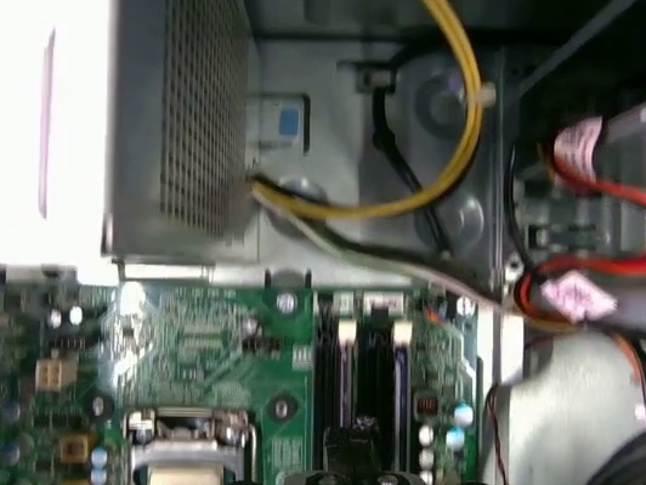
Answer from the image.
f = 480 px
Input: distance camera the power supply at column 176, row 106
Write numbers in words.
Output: Eight centimetres
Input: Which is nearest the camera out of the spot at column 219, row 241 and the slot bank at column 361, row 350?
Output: The spot at column 219, row 241
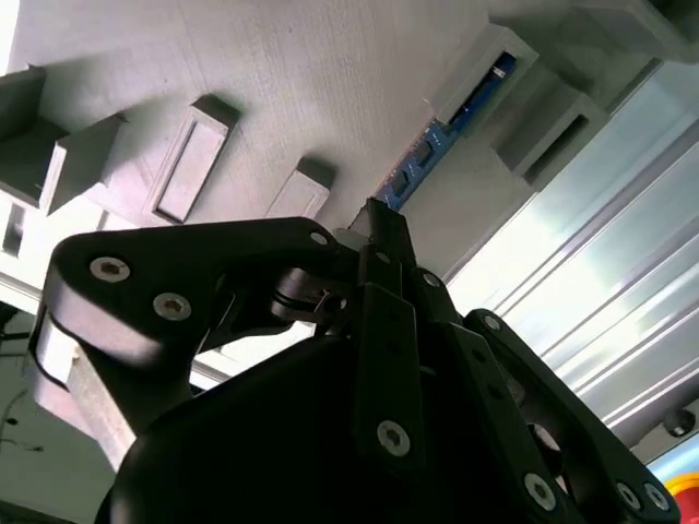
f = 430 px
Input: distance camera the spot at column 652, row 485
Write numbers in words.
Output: Nine centimetres
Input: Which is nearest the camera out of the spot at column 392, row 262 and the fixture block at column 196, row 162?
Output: The spot at column 392, row 262
